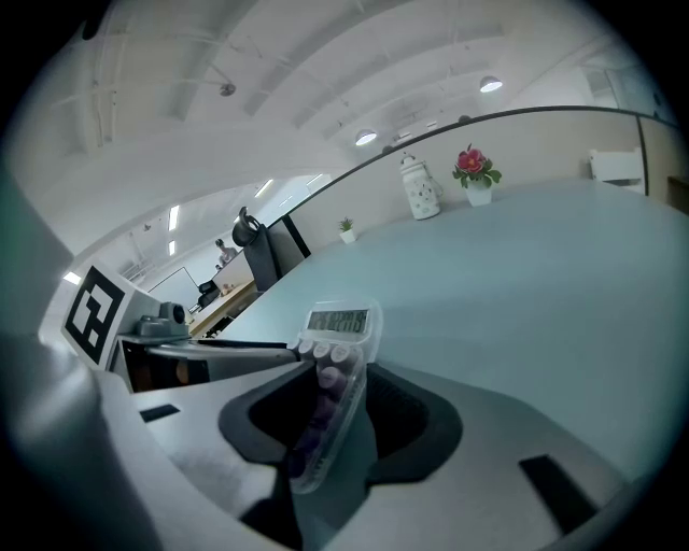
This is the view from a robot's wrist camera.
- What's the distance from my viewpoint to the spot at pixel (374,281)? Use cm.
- Looks like 27.4cm.
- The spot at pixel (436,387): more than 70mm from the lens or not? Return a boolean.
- true
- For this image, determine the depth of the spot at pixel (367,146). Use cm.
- 457.1cm or so.
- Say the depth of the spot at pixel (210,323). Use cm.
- The depth is 84.9cm.
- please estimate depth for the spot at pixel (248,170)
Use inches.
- The camera is 88.1in from the spot at pixel (248,170).
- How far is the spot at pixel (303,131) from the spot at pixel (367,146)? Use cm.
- 251.1cm or so.
